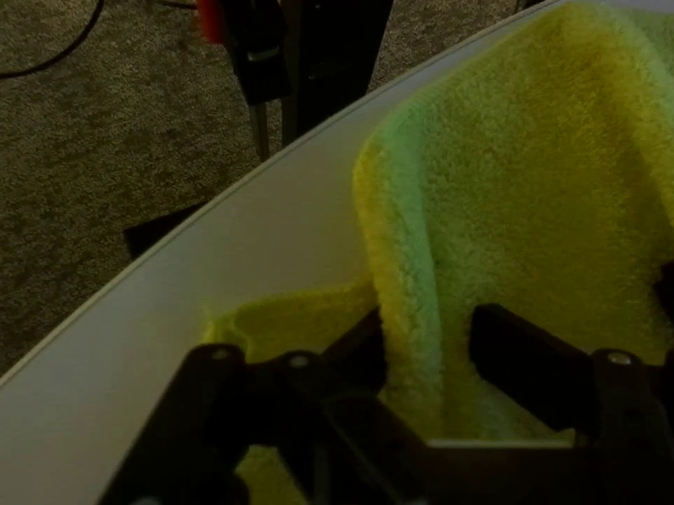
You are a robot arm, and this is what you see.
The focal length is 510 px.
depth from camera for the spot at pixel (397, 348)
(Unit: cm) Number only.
14.0
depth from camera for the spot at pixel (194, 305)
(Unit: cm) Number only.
16.2
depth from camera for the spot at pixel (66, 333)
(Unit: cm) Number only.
15.7
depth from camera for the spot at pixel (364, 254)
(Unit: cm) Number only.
16.9
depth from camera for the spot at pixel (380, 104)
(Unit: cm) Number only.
17.3
